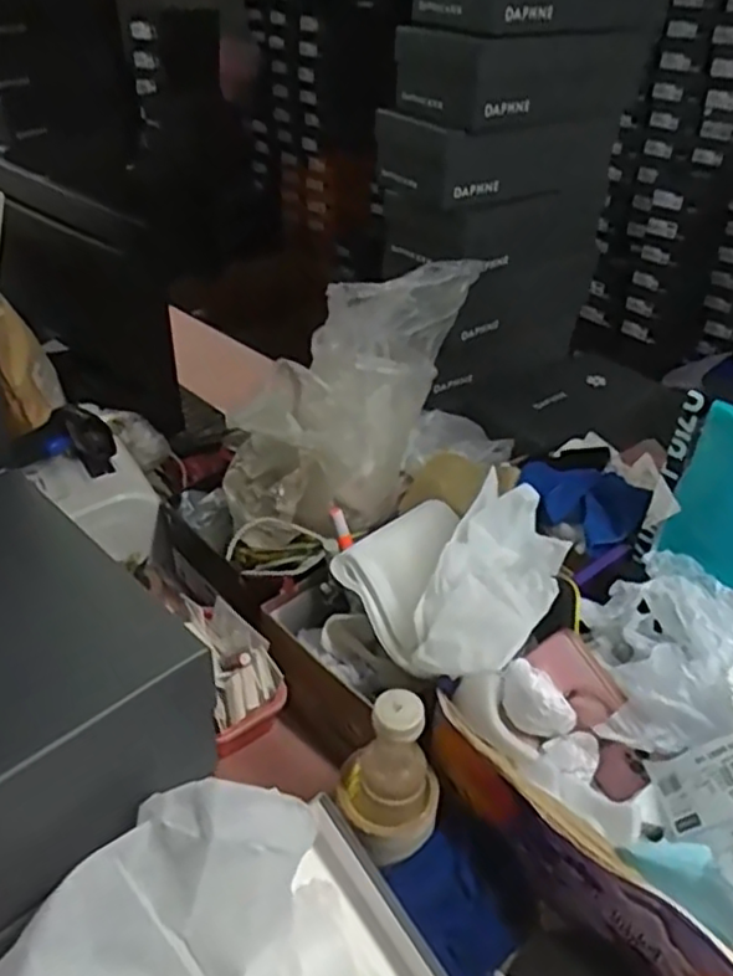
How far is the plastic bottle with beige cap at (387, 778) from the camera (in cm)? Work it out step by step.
Endpoints: (377, 697), (408, 858)
Actual size ≈ 13.4 cm
Size in the image = √((408 − 377)² + (858 − 697)²) = 164 px
Focal length ≈ 780 px
Depth = focal length × actual size ÷ size in the image = 780 × 13.4 ÷ 164 = 63.7 cm
